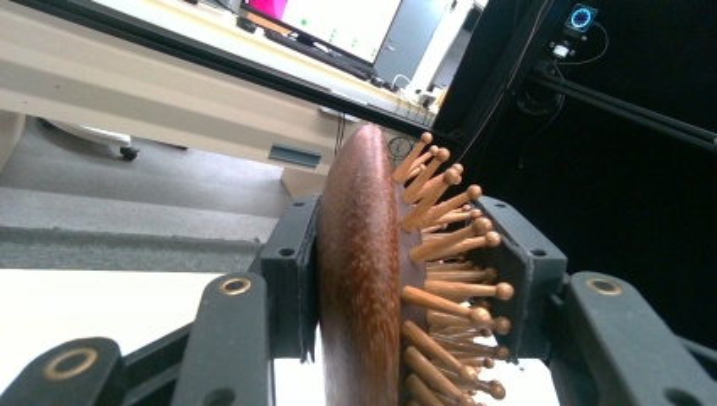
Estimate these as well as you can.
Q: Is the spot at pixel (235, 161) further back in the scene than the spot at pixel (476, 181)? Answer yes or no.
A: yes
Q: Can you tell if the spot at pixel (115, 192) is closer to the camera than the spot at pixel (465, 296)? Answer yes or no.
A: no
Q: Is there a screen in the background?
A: Yes, at the top.
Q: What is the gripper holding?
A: A wooden hairbrush.
Q: Can you tell how far the brush @ (372, 279) is from the camera? Answer in a sentence.
A: From the look of it, the brush @ (372, 279) is 7 cm from the camera.
Q: Which is further into the scene, the spot at pixel (340, 271) or the spot at pixel (481, 46)? Answer in a sentence.
A: Given the spot at pixel (340, 271) and the spot at pixel (481, 46), the farther one from the lens is the spot at pixel (481, 46).
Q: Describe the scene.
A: A dark gripper holds a wooden hairbrush with round-tipped wooden bristles above a white surface. Behind it are a desk with a lit monitor, a grey floor with a chair caster, and some cables. The right side is mostly black, with a small device showing a glowing blue ring near the top.
